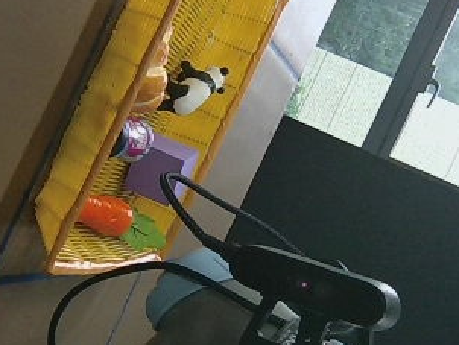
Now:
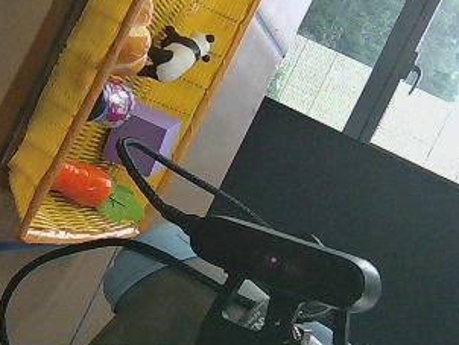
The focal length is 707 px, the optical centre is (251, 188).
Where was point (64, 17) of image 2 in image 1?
[85, 61]
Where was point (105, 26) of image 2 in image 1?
[124, 69]
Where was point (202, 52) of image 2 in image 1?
[217, 85]
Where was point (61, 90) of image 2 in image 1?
[84, 129]
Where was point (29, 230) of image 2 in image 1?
[56, 262]
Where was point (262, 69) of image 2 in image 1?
[277, 93]
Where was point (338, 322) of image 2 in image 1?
moved
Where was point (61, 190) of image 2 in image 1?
[85, 222]
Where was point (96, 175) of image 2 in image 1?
[118, 206]
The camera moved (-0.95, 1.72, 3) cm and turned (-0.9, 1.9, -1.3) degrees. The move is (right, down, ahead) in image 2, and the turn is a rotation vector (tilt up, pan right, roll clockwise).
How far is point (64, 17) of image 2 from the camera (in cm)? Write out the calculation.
Same point in image 1: (85, 61)
Lens distortion: small
With the camera's turn undone = (85, 61) rotated by (0.9, -1.9, 1.3) degrees = (63, 44)
Parallax in y = 44 − 17 = 27 px
Pixels from centre = 44 − 188 = -144 px
Depth = (focal length × move down − pixels from centre × move ahead) ÷ parallax = (707 × 1.72 − (-144) × 3) ÷ 27 = (1216.04 − (-432)) ÷ 27 = 1648.04 ÷ 27 = 61.0 cm
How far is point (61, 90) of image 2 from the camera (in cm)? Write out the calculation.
Same point in image 1: (84, 129)
Lens distortion: small
With the camera's turn undone = (84, 129) rotated by (0.9, -1.9, 1.3) degrees = (60, 113)
Parallax in y = 113 − 90 = 23 px
Pixels from centre = 113 − 188 = -75 px
Depth = (focal length × move down − pixels from centre × move ahead) ÷ parallax = (707 × 1.72 − (-75) × 3) ÷ 23 = (1216.04 − (-225)) ÷ 23 = 1441.04 ÷ 23 = 62.7 cm
